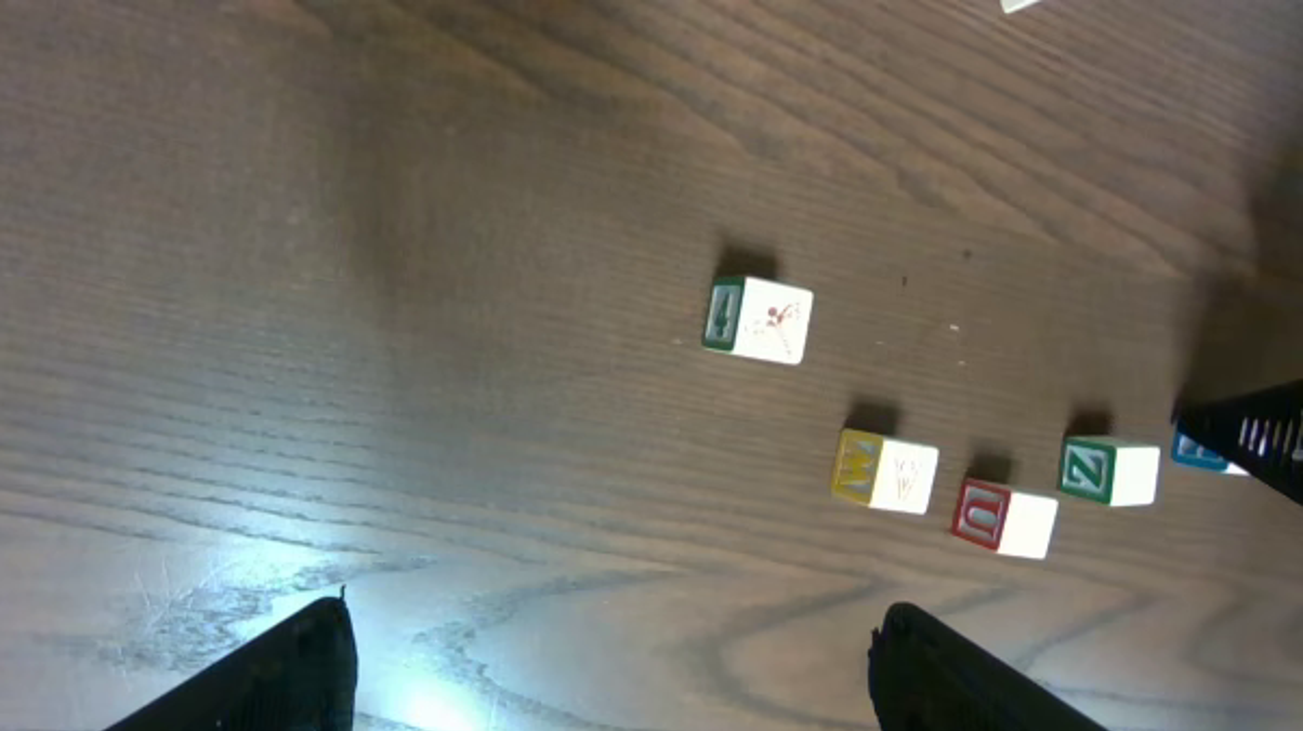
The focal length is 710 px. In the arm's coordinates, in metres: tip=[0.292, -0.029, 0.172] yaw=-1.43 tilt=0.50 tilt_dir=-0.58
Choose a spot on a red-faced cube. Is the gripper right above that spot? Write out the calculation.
Red-faced cube: pixel (1007, 517)
Where the gripper would land: (449, 437)
Offset right in the picture ≈ 0.245 m
Offset up in the picture ≈ -0.044 m
Picture right, in the arm's axes = (cos(yaw), sin(yaw)) = (cos(-1.43), sin(-1.43)) = (0.140, -0.990)
Picture up, in the arm's axes = (-sin(yaw), cos(yaw)) = (0.990, 0.140)
Move = offset right × picture right + offset up × picture up = 0.245 × (0.140, -0.990) + (-0.044) × (0.990, 0.140) = (-0.009, -0.249) m
Goal = tip + move = (0.292, -0.029) + (-0.009, -0.249) = (0.283, -0.278) m
Distance to move = √((-0.009)² + (-0.249)²) = 0.249 m
Lined up (within 0.02 m)? 0.249 ≥ 0.02, so no
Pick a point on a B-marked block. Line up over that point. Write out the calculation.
B-marked block: pixel (886, 466)
Where the gripper would land: (449, 437)
Offset right in the picture ≈ 0.177 m
Offset up in the picture ≈ -0.016 m
Picture right, in the arm's axes = (cos(yaw), sin(yaw)) = (cos(-1.43), sin(-1.43)) = (0.140, -0.990)
Picture up, in the arm's axes = (-sin(yaw), cos(yaw)) = (0.990, 0.140)
Move = offset right × picture right + offset up × picture up = 0.177 × (0.140, -0.990) + (-0.016) × (0.990, 0.140) = (0.009, -0.177) m
Goal = tip + move = (0.292, -0.029) + (0.009, -0.177) = (0.301, -0.206) m
Distance to move = √(0.009² + (-0.177)²) = 0.177 m
Lined up before the move (within 0.02 m)? 0.177 ≥ 0.02, so no
